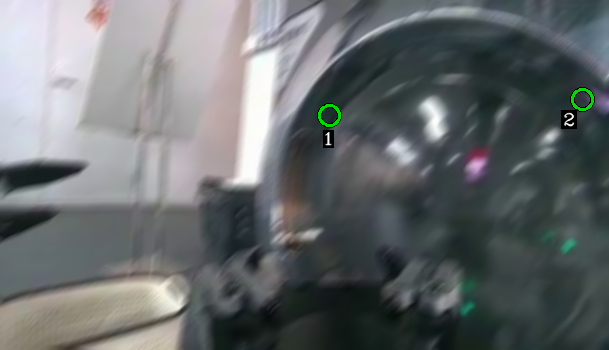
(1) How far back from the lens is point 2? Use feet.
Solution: 0.8
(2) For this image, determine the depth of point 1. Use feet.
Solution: 1.6
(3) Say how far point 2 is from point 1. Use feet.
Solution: 1.0
